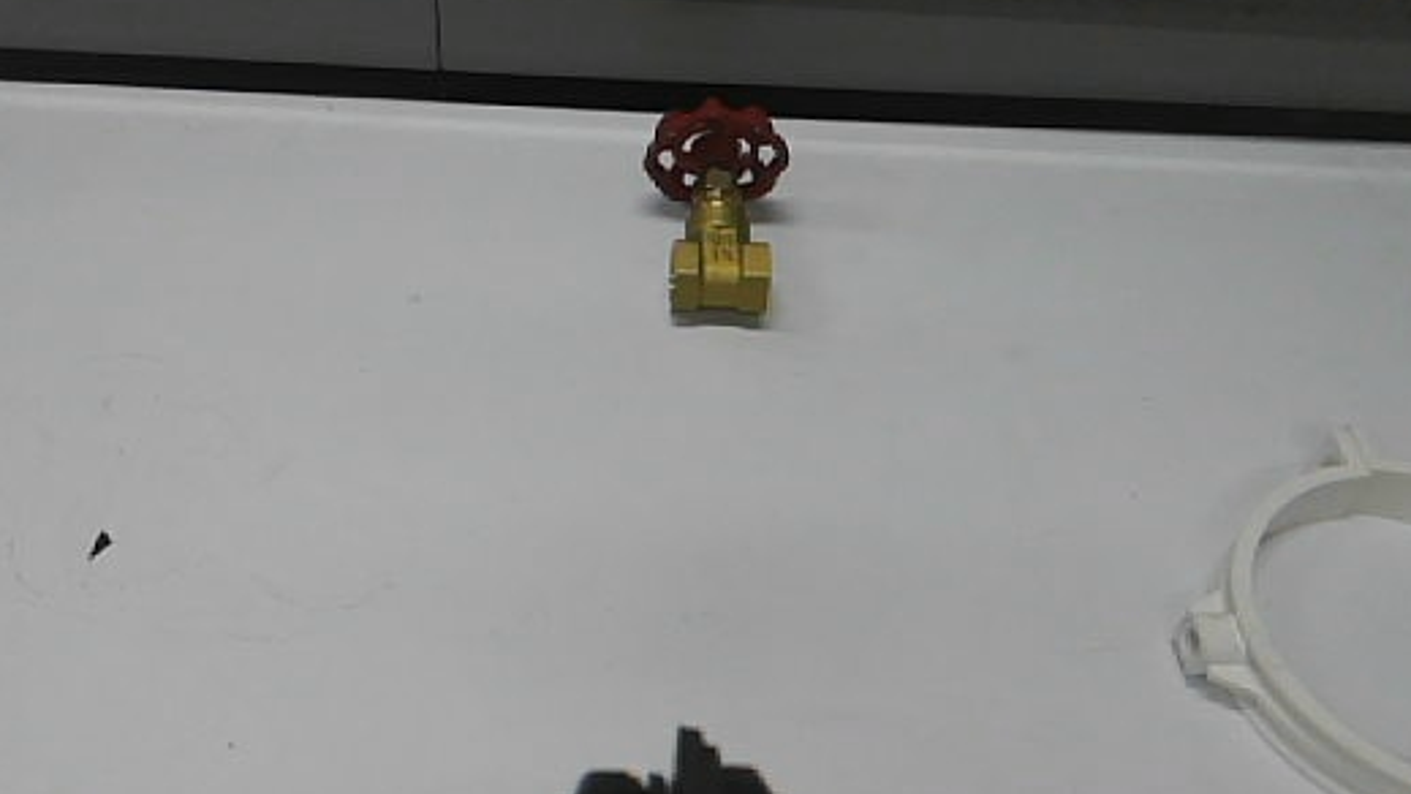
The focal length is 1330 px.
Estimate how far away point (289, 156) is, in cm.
51.5
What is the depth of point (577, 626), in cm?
39.2
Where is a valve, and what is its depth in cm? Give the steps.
Location: (713, 156)
Edge pixels: (710, 309), (718, 100)
Size in pixels = √((718 − 710)² + (309 − 100)²) = 209 px
Real size ≈ 7.3 cm
Depth = focal length × real size / size in pixels = 1330 × 7.3 / 209 = 46.5 cm
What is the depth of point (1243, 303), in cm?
50.0
